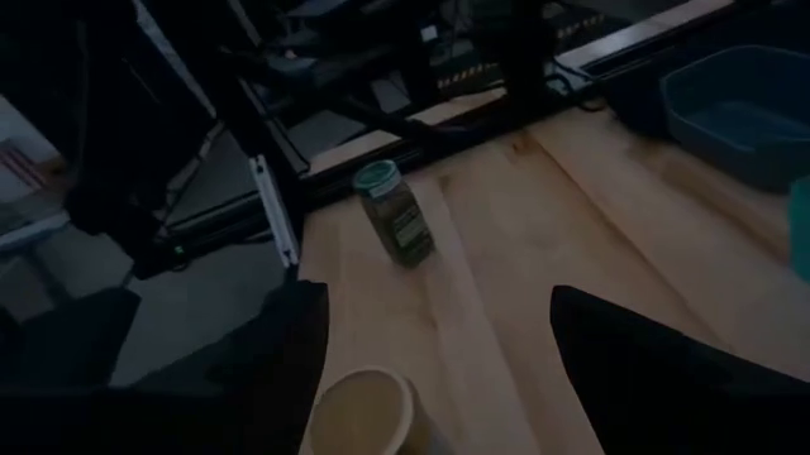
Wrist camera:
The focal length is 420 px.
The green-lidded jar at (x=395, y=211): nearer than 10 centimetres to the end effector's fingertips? no
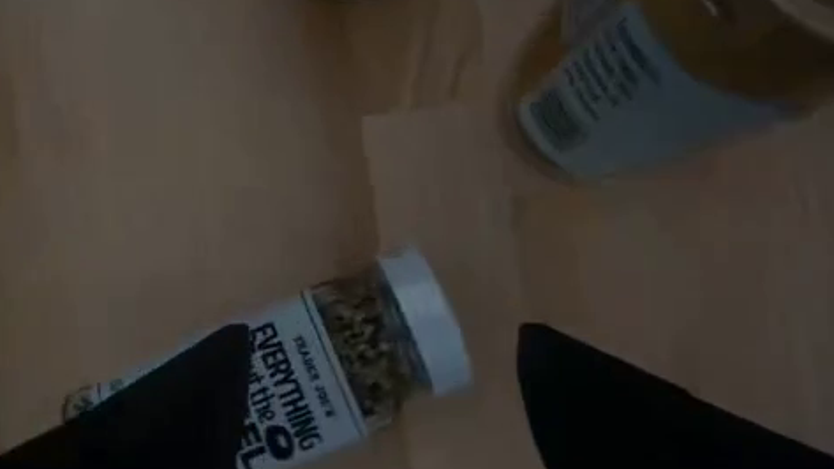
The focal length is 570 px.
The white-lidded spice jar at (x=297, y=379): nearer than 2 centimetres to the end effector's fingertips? no
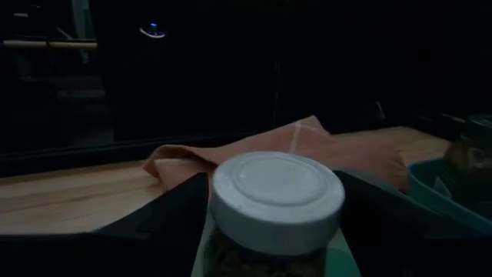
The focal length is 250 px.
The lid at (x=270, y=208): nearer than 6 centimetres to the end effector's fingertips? yes
